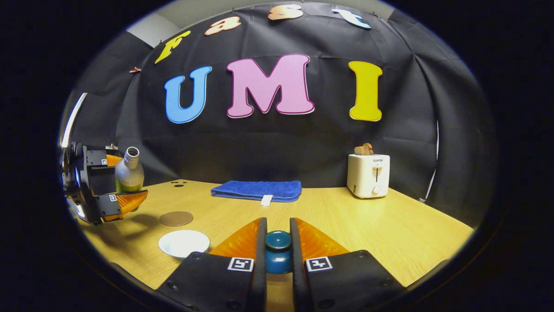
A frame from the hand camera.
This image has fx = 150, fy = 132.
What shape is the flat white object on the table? The flat white object is round.
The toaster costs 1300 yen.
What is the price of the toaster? The toaster costs 1300 yen.
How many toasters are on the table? One toaster
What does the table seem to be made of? The table seems to be made of light-coloured wood.
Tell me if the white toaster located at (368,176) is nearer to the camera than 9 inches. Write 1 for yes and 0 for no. 0
